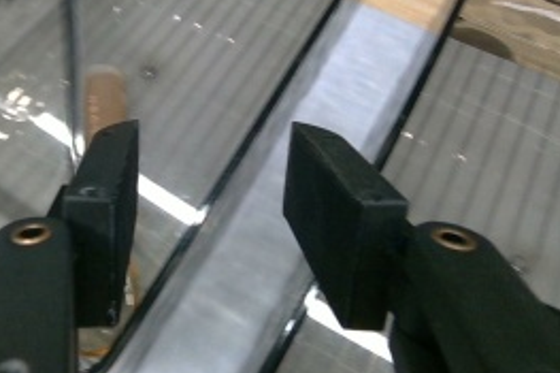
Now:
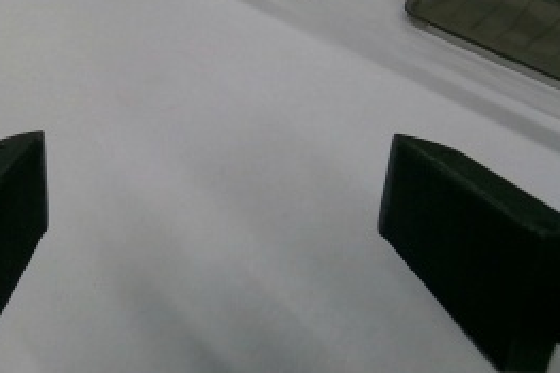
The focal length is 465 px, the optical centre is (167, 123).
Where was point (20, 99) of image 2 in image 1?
out of view
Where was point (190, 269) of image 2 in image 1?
out of view
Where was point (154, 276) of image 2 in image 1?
out of view
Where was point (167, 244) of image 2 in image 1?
out of view
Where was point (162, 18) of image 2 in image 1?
out of view
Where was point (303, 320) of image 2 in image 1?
out of view
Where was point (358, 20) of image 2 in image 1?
out of view
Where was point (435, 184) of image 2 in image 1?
on the gripper
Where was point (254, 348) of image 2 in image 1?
out of view
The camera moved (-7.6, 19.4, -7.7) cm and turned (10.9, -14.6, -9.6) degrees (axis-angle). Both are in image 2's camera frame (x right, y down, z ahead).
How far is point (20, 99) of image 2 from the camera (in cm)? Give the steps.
Match in image 1: out of view, so can't triangulate
Estimated depth ~ 20.9 cm
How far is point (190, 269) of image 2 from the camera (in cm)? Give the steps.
Match in image 1: out of view, so can't triangulate
Estimated depth ~ 14.2 cm
